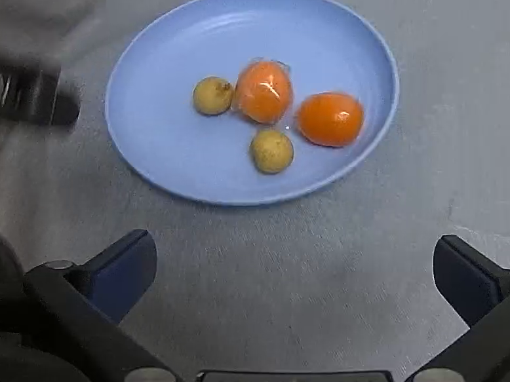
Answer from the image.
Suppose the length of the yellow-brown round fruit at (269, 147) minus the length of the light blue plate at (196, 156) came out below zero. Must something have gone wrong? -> No.
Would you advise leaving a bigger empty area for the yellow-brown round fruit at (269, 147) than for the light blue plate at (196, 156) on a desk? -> No.
